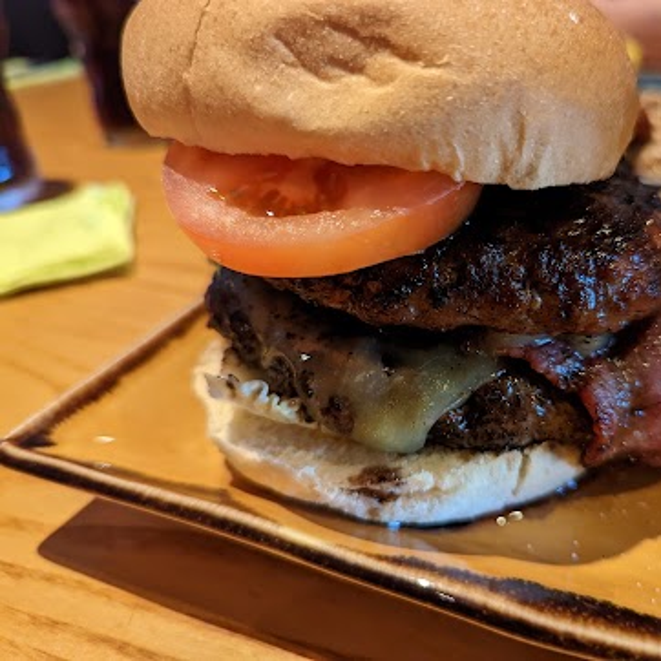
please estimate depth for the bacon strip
30.2 cm.
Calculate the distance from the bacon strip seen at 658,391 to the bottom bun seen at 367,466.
Somewhere around 7.1 cm.
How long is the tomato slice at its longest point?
around 6.7 cm
